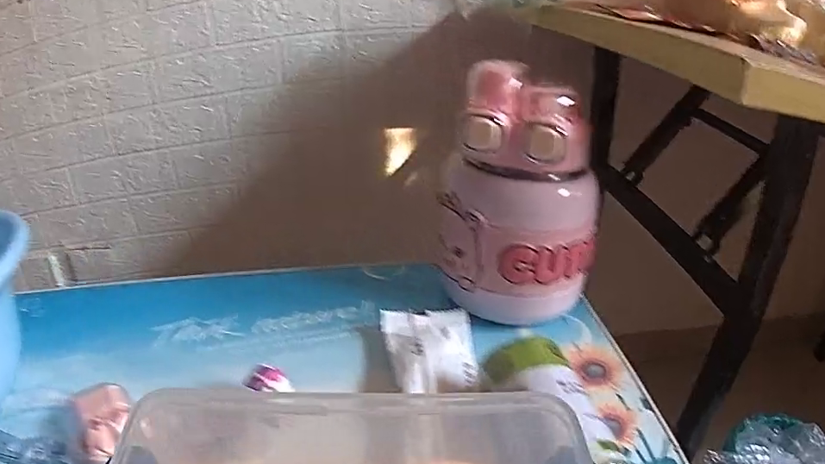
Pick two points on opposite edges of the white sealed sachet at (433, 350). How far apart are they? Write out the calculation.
Real span ≈ 4.9 cm
Edges: (388, 352), (475, 350)
Span in pixels = sqrt((475 - 388)^2 + (352 - 350)^2) = 87 px
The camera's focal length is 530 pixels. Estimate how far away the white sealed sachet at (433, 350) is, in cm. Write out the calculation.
Distance from the camera = focal length * real span / span in pixels = 530 * 4.9 / 87 = 29.9 cm
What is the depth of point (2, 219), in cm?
31.8
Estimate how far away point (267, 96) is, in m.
0.762
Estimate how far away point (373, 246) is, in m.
0.925
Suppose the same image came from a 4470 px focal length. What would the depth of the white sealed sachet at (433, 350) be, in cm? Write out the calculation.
Distance from the camera = focal length * real span / span in pixels = 4470 * 4.9 / 87 = 251.8 cm
